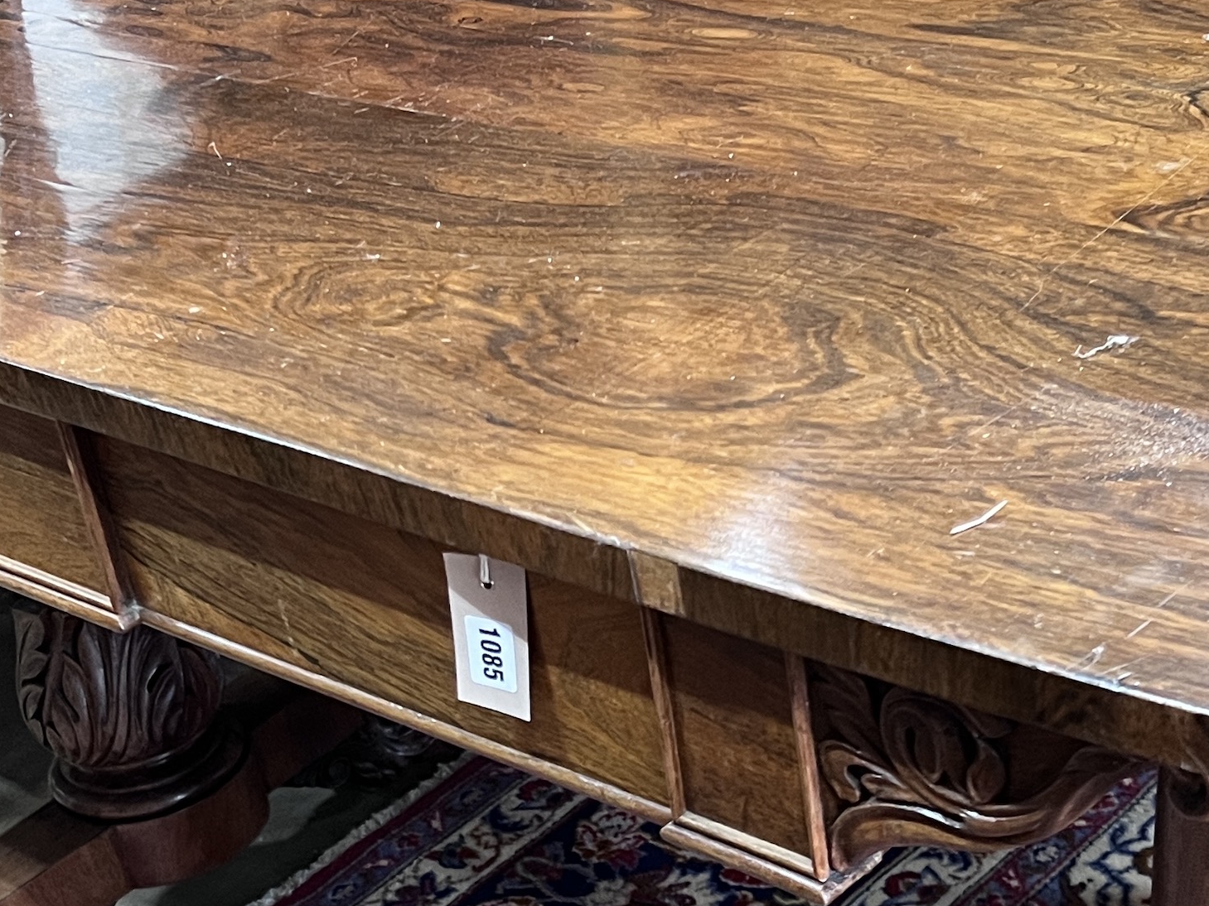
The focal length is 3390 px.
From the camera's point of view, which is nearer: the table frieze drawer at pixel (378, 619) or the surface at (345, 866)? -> The nearer one is the table frieze drawer at pixel (378, 619).
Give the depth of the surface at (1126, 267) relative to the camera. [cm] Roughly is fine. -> About 178 cm from the camera.
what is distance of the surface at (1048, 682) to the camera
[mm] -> 1511 mm, roughly.
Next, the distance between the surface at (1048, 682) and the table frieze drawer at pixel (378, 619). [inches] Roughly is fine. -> Best guess: 18 in.
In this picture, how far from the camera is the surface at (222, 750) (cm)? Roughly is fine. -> Close to 267 cm.
